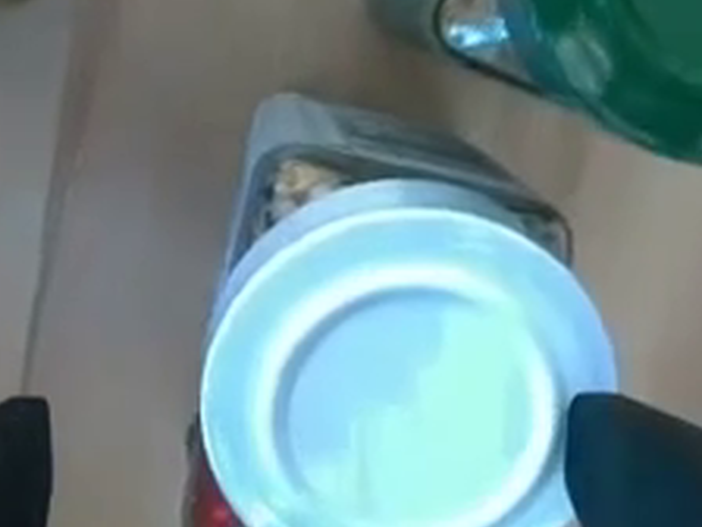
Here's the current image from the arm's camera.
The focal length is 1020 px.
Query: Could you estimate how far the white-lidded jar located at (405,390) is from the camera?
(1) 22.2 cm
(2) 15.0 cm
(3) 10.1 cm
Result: 3
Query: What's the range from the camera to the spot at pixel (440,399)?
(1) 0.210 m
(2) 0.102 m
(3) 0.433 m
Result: 2
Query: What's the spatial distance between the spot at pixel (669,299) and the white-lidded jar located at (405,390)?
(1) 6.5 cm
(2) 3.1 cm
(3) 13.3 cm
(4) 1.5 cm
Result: 3
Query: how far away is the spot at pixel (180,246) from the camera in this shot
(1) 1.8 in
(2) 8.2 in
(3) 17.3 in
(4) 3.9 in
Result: 2
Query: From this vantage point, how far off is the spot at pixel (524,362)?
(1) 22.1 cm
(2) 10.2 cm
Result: 2
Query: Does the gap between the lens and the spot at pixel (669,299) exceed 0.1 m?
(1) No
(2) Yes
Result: 2
